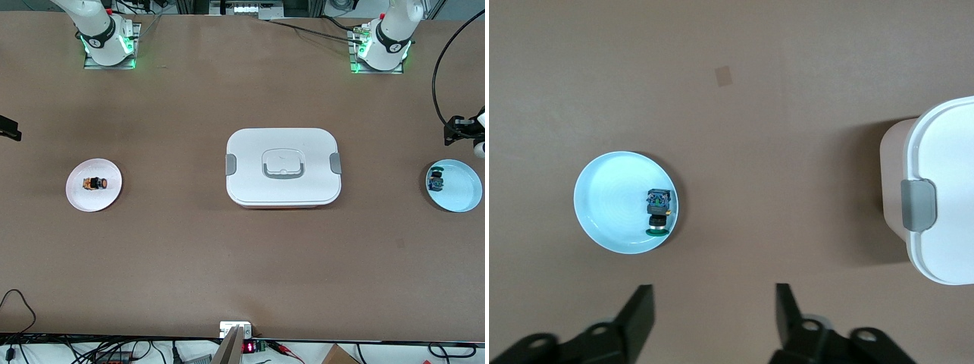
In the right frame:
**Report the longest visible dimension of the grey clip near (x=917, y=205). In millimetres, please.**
approx. 67 mm

